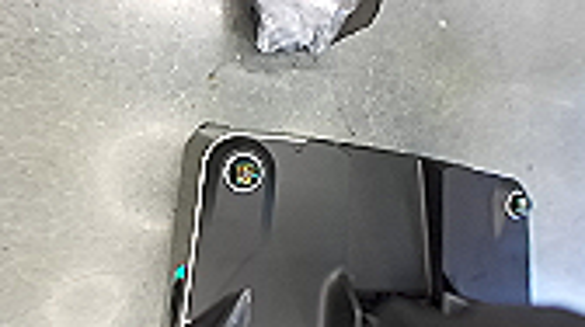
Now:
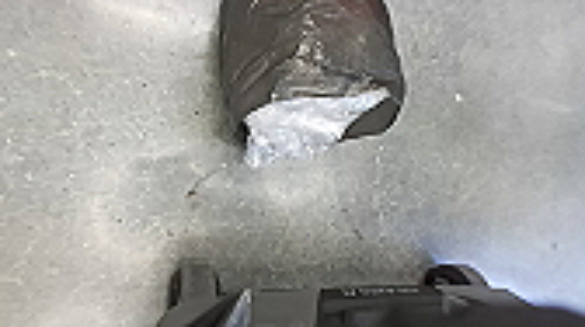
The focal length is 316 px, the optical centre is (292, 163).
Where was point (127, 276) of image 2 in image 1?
[158, 136]
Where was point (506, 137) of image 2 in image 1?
[486, 64]
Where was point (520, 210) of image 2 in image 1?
[498, 131]
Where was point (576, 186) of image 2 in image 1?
[551, 117]
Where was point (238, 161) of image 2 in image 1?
[250, 54]
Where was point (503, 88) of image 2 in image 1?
[484, 20]
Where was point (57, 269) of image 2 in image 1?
[104, 122]
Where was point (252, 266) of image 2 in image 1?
hidden
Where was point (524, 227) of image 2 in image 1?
[501, 147]
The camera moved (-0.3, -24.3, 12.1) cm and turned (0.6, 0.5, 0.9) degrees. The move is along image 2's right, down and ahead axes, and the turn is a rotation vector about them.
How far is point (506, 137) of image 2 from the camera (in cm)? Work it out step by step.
Same point in image 1: (486, 64)
Lens distortion: small
With the camera's turn undone = (486, 64) rotated by (-0.6, -0.5, -0.9) degrees = (480, 65)
Shift in y = 65 - 137 = -72 px
Pixels from centre = 65 - 163 = -98 px
Depth = (focal length * move down - pixels from centre * move ahead) / shift = (316 * (-24.3) - (-98) * 12.1) / (-72) = (-7678.8 - (-1185.8)) / (-72) = -6493 / (-72) = 90.2 cm
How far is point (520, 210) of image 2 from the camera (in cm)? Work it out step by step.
Same point in image 1: (498, 131)
Lens distortion: small
With the camera's turn undone = (498, 131) rotated by (-0.6, -0.5, -0.9) degrees = (493, 131)
Shift in y = 131 - 210 = -79 px
Pixels from centre = 131 - 163 = -32 px
Depth = (focal length * move down - pixels from centre * move ahead) / shift = (316 * (-24.3) - (-32) * 12.1) / (-79) = (-7678.8 - (-387.2)) / (-79) = -7291.6 / (-79) = 92.3 cm
